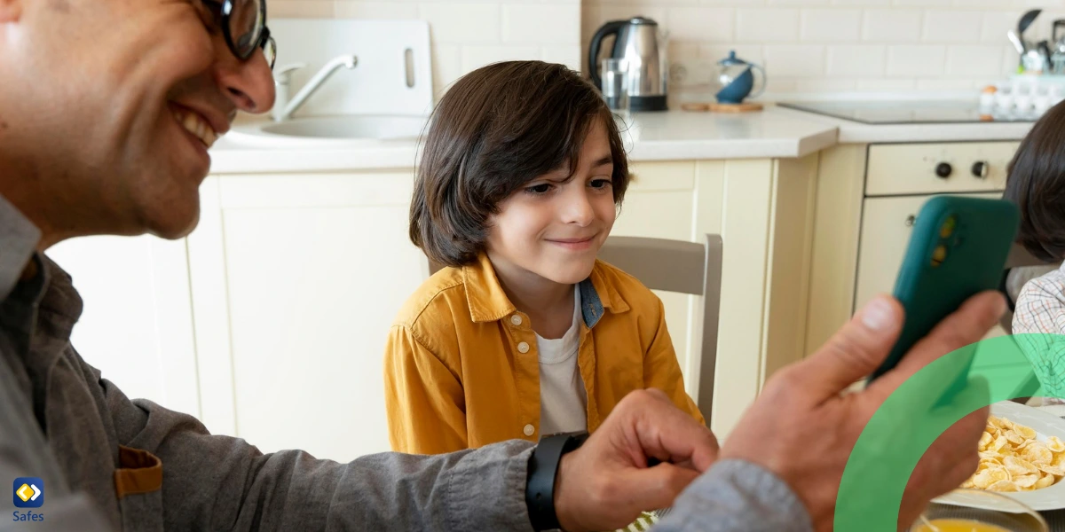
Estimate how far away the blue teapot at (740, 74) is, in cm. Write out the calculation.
Opposite edges: (734, 50), (734, 104)
Actual size ≈ 14.8 cm
Size in the image = 104 − 50 = 54 px
Focal length ≈ 900 px
Distance from the camera = focal length × actual size ÷ size in the image = 900 × 14.8 ÷ 54 = 246.7 cm
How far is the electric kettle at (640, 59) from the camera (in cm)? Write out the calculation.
Opposite edges: (634, 16), (634, 111)
Actual size ≈ 25.3 cm
Size in the image = 111 − 16 = 95 px
Distance from the camera = focal length × actual size ÷ size in the image = 900 × 25.3 ÷ 95 = 239.7 cm
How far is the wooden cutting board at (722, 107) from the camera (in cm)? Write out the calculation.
Opposite edges: (680, 107), (763, 107)
Actual size ≈ 22.4 cm
Size in the image = 763 − 680 = 83 px
Distance from the camera = focal length × actual size ÷ size in the image = 900 × 22.4 ÷ 83 = 242.9 cm
